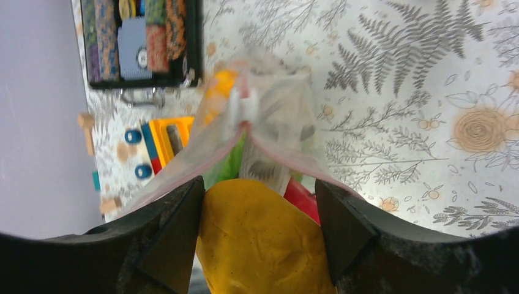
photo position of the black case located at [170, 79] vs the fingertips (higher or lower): Higher
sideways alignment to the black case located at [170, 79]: Left by 5.9 inches
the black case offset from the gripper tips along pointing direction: 11.1 inches
